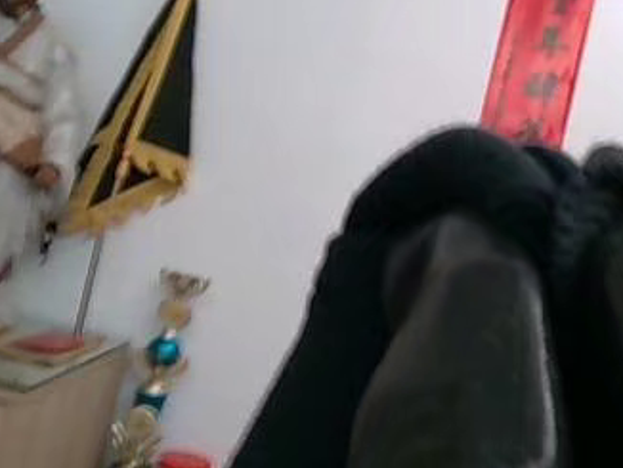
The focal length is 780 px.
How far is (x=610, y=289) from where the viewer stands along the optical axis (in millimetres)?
68

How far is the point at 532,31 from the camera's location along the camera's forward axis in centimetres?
161.3

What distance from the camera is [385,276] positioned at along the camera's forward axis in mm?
95

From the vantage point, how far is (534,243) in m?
0.08

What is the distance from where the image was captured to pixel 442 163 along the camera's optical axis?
96 mm

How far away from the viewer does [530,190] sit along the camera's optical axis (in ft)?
0.27

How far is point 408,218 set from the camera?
0.10 meters

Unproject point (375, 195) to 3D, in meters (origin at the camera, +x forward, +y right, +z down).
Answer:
(0.107, 0.009, -0.005)

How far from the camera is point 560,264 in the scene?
0.247 feet

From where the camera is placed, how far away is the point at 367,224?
107mm
